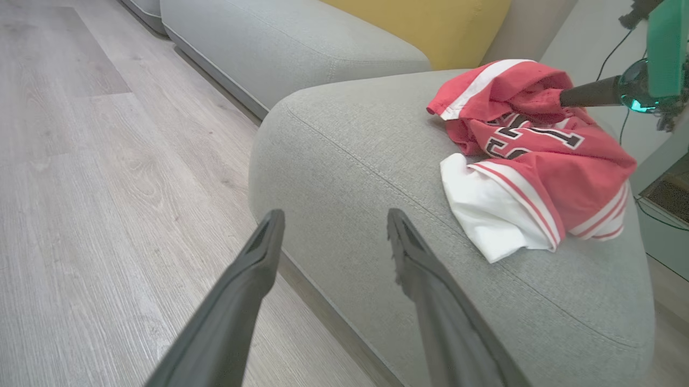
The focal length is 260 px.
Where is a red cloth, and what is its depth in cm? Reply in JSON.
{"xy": [561, 164], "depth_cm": 22.1}
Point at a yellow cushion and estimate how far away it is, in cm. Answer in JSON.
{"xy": [450, 27], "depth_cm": 91.2}
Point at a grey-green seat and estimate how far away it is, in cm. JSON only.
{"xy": [352, 145], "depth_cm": 33.2}
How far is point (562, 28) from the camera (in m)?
1.07
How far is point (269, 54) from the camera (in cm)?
73.8
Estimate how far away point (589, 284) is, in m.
0.24
